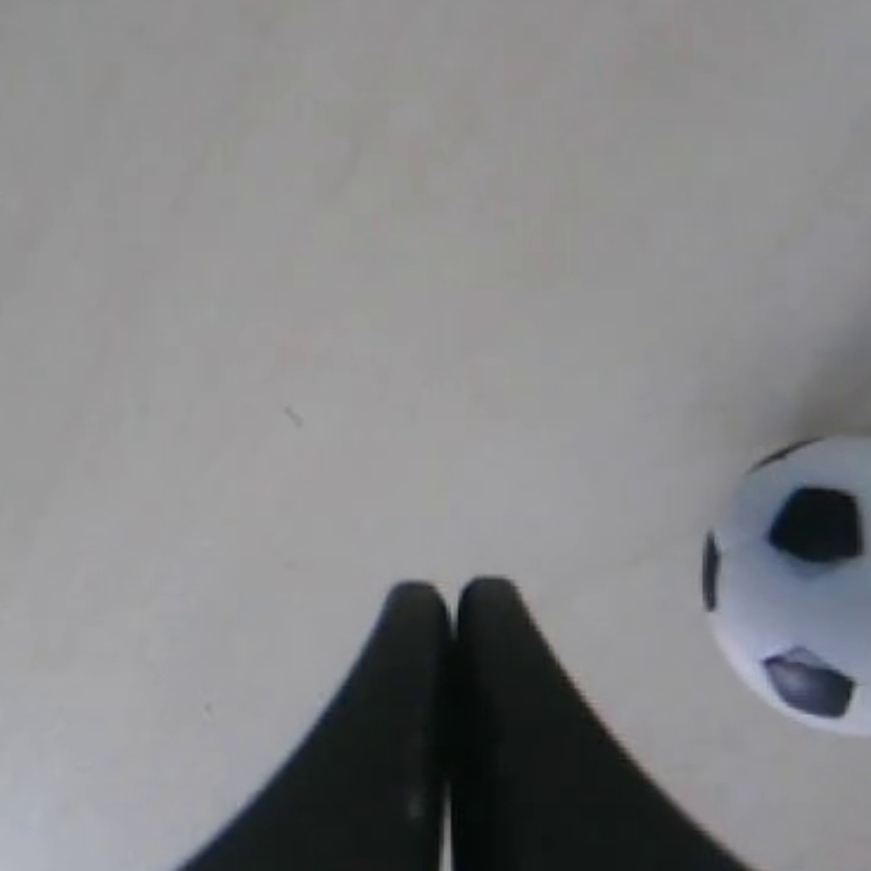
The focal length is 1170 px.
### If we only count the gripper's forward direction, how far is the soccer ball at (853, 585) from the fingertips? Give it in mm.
9

